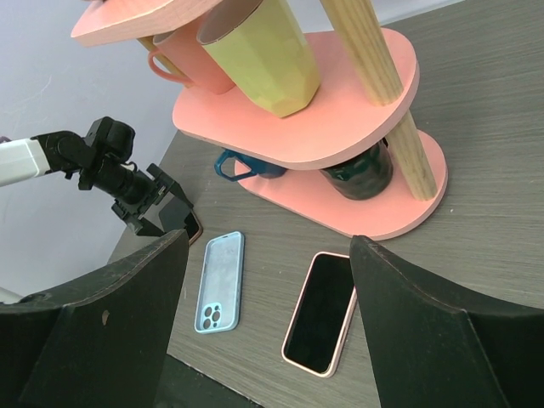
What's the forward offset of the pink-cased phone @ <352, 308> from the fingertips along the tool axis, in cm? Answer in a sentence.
Along the gripper's pointing direction, the pink-cased phone @ <352, 308> lies ahead of the fingertips by 7.6 cm.
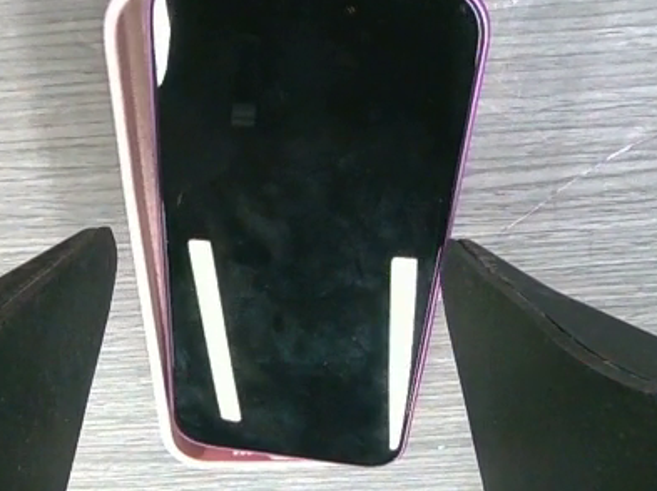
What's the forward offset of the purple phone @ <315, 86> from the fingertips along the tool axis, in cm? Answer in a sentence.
Along the gripper's pointing direction, the purple phone @ <315, 86> lies ahead of the fingertips by 2.3 cm.
